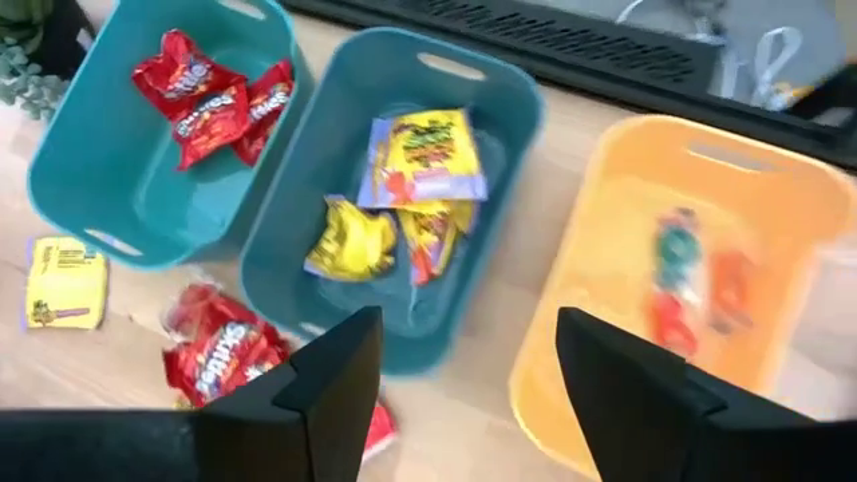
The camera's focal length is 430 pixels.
[request] how far r the fingers from the orange bin at x=769, y=198
[reply] 257 millimetres
[request] Compute the lateral displacement of the yellow packet at x=350, y=256 from the center of the fingertips.
[reply] left by 69 millimetres
[request] how far do the fingers have to go forward to get to the red packet at x=269, y=93
[reply] 281 millimetres
